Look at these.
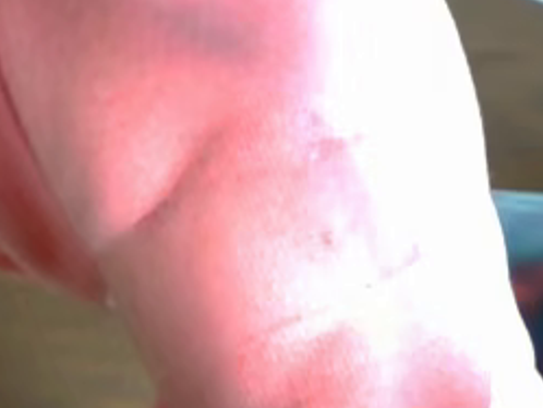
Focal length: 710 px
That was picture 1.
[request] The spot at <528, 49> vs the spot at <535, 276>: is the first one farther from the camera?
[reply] yes
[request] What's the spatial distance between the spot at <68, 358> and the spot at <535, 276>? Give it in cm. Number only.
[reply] 26.8
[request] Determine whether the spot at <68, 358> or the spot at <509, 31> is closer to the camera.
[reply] spot at <68, 358>
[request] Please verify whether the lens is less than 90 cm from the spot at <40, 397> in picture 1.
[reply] yes
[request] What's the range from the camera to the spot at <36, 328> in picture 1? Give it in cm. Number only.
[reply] 36.8
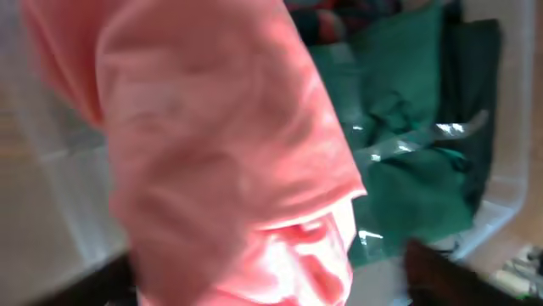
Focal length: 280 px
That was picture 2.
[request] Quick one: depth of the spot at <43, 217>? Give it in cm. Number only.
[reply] 21.1
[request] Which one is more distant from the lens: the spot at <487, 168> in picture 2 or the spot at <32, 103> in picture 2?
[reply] spot at <487, 168> in picture 2
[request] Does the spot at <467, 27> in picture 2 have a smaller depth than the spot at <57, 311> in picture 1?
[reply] yes
